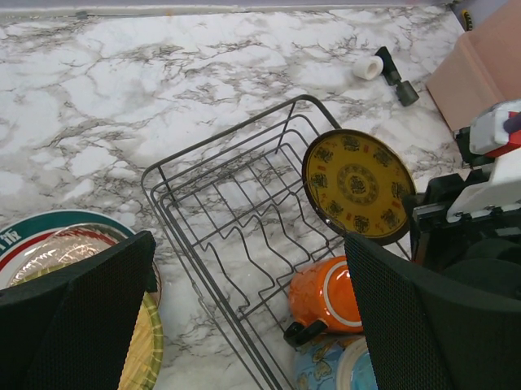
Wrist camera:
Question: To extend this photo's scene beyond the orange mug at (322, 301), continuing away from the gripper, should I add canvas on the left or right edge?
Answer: right

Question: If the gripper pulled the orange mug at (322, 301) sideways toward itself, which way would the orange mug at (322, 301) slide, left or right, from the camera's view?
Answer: left

